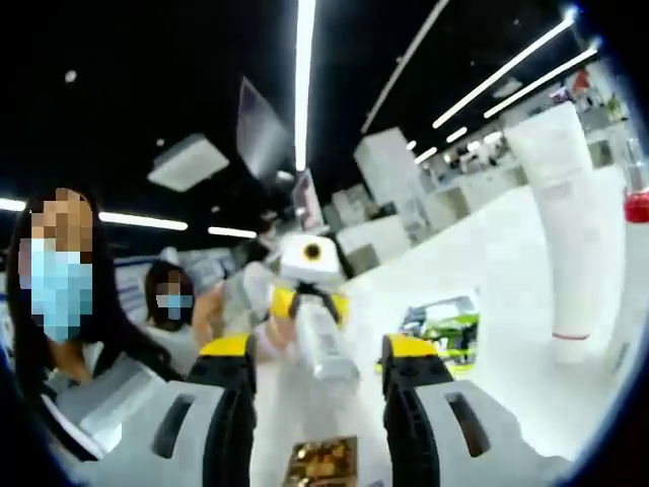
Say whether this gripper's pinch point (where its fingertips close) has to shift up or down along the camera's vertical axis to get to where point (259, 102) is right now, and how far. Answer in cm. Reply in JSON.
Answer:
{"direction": "up", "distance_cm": 60.4}

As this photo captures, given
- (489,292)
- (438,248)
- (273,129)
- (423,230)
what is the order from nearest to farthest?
(489,292)
(438,248)
(273,129)
(423,230)

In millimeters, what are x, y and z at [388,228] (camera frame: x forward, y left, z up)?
(2146, -695, 143)

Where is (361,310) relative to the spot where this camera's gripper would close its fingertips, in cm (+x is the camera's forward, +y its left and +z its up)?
(28.9, -7.0, -8.3)

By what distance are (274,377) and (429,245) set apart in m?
0.581

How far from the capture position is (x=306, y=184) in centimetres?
88.0

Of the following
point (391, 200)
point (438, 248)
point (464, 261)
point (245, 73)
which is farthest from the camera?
point (391, 200)

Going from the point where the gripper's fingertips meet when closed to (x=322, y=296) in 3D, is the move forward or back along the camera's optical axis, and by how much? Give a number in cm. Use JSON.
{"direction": "forward", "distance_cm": 14.5}

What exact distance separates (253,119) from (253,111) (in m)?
0.051

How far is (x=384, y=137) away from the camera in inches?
171.87

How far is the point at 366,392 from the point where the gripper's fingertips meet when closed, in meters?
0.132

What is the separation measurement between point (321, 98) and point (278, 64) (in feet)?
4.080

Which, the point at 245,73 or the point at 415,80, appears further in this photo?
the point at 415,80

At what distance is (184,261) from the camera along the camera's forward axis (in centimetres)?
454.1

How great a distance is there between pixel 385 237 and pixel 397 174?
9.125 feet

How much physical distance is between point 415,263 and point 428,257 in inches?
1.60

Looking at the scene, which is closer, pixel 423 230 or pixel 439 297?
pixel 439 297

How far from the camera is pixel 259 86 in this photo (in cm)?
210.4

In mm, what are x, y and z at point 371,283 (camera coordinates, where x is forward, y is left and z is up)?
(557, -134, -109)

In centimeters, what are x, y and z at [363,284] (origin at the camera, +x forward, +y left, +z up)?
(57.9, -11.6, -11.6)

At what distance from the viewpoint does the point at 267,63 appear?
5.831 ft

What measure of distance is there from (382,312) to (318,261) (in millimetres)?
172

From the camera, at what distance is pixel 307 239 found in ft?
0.959

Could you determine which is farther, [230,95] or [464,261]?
[230,95]

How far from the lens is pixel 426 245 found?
64.7cm

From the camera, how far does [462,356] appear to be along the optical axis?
16.6 cm

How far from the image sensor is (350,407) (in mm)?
177
